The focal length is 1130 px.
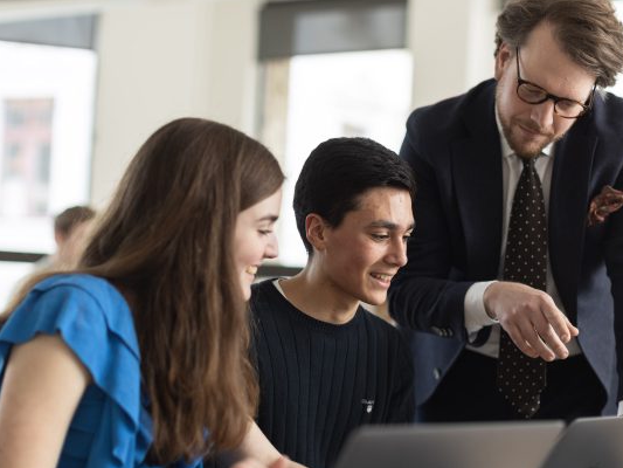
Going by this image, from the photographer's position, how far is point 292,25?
21.3 ft

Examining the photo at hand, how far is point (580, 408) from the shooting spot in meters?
1.96

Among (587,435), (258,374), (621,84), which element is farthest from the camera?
(621,84)

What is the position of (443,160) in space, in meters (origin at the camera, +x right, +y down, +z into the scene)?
(0.24, -0.13, 2.04)

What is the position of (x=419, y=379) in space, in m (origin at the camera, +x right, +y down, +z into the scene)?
(0.20, 0.27, 2.09)

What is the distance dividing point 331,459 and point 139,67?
4.87 metres

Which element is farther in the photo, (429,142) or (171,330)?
(429,142)

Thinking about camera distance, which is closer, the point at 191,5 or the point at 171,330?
the point at 171,330

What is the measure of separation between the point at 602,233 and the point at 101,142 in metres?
4.90

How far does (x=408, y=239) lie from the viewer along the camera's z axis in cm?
207

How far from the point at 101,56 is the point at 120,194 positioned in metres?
5.27

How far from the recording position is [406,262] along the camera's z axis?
79.3 inches

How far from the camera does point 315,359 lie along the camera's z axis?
6.47 feet

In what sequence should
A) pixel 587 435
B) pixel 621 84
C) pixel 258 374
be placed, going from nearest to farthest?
pixel 587 435, pixel 258 374, pixel 621 84

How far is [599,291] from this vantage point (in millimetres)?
2019

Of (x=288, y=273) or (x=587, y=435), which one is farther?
(x=288, y=273)

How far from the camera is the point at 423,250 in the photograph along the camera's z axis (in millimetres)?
2067

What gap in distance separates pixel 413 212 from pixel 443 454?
1072mm

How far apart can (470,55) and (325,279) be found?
385 centimetres

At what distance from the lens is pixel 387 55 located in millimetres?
6467

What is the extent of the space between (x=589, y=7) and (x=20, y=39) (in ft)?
16.8

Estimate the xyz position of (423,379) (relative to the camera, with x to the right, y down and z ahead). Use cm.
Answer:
(21, 27, 207)

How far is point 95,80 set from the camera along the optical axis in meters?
6.58
